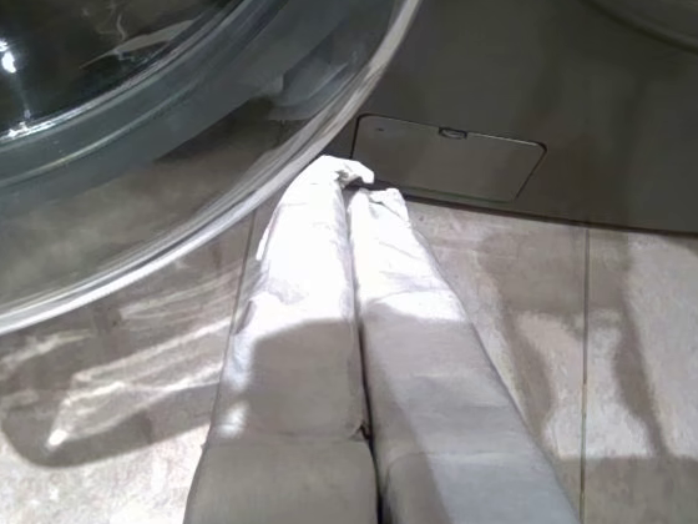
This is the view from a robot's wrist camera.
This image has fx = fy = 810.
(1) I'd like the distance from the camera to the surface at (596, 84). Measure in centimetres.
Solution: 63.3
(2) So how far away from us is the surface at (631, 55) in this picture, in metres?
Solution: 0.599
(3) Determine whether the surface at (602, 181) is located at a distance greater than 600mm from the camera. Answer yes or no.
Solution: yes
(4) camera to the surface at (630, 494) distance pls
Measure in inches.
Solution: 29.9
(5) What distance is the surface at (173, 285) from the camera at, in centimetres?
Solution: 80.0
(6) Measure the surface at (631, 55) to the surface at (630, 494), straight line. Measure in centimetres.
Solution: 39.2
